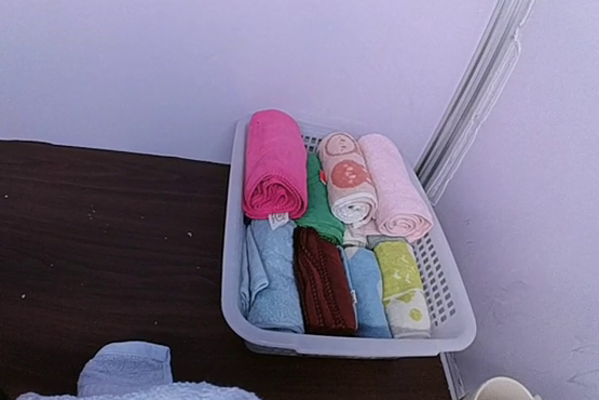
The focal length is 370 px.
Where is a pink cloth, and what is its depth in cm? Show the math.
Location: (276, 152)
Edges: (245, 164), (305, 164)
Size in pixels = 305 − 245 = 60 px
Actual size ≈ 7.0 cm
Distance = focal length × actual size / size in pixels = 370 × 7.0 / 60 = 43.2 cm
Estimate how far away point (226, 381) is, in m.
0.347
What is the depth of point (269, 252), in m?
0.379
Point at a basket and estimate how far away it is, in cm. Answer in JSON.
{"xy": [453, 325], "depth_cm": 34.4}
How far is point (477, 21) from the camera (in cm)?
41.2
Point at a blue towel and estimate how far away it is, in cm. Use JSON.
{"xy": [276, 309], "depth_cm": 32.1}
